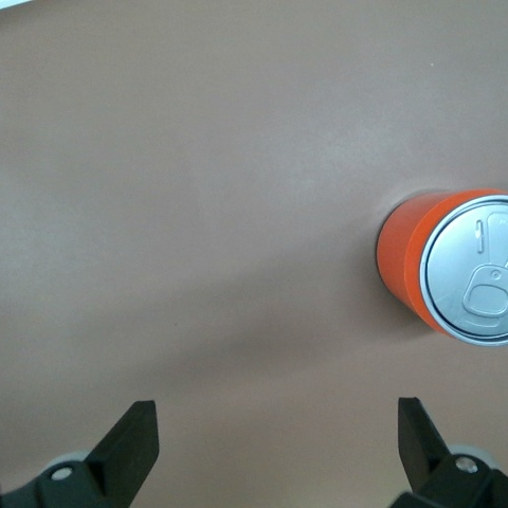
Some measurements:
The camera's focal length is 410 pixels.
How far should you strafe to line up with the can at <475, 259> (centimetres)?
right: 19.8 centimetres
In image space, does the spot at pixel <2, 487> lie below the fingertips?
yes
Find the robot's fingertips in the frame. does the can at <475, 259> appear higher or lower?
higher
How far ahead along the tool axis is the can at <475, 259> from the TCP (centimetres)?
around 28.0 centimetres
